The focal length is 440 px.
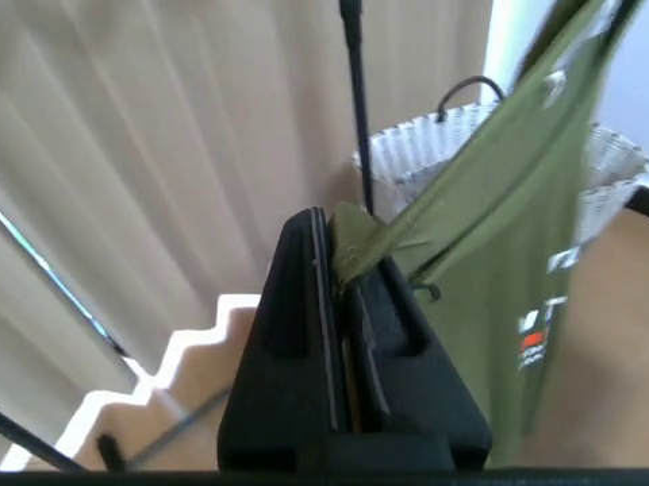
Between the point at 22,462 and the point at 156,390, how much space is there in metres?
0.351

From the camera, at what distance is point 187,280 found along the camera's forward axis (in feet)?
3.423

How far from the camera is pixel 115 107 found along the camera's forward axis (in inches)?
30.35

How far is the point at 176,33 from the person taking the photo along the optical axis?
0.757 metres

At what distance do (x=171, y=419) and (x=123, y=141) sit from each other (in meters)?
0.687

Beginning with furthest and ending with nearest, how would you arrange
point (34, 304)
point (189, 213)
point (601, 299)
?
point (601, 299), point (189, 213), point (34, 304)

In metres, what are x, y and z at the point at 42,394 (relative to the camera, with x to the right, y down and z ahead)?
(-0.646, 0.348, 0.963)

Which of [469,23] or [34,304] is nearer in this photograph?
[34,304]

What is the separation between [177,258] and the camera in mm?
1002

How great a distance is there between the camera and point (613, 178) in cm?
88.2

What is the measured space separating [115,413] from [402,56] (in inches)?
46.22

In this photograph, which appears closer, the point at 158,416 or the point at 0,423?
the point at 0,423

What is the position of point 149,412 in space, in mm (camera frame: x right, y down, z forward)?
(-446, 429, 1090)

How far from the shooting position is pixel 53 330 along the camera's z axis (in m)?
0.898

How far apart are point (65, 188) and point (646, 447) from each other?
1.220 meters

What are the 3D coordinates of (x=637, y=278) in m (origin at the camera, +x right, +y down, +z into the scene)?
(0.782, 0.090, 1.170)

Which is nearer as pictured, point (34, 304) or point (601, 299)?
point (34, 304)

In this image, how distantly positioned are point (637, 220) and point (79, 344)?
1.484 meters

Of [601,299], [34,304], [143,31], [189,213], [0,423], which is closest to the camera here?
[0,423]

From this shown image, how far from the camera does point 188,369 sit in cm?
115.6

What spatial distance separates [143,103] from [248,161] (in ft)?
0.923

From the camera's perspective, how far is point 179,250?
0.999 meters

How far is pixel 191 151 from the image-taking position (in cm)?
88.0
